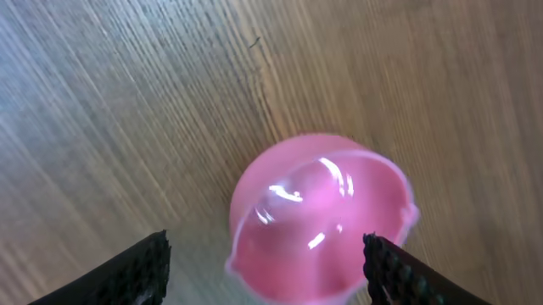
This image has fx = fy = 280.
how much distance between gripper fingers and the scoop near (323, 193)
approx. 1.9 inches
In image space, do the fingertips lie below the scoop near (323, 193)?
yes
